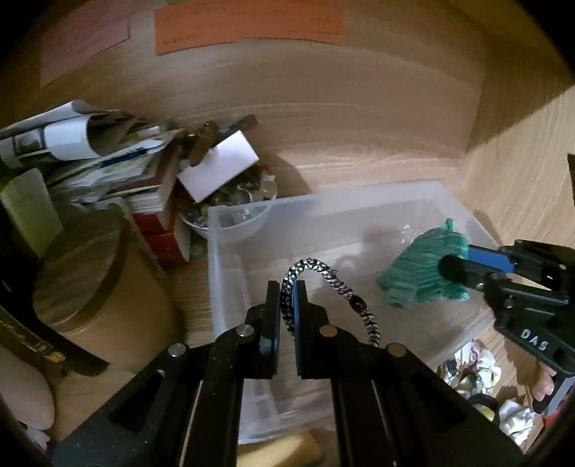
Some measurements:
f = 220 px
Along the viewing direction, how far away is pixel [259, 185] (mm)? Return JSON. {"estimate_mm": 220}
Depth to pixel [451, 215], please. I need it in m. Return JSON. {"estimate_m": 0.204}
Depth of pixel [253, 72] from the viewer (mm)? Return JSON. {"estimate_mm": 189}
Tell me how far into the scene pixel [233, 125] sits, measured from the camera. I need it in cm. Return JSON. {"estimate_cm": 18.5}
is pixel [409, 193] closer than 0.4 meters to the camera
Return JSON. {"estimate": true}
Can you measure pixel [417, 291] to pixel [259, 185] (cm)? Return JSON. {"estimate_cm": 17.5}
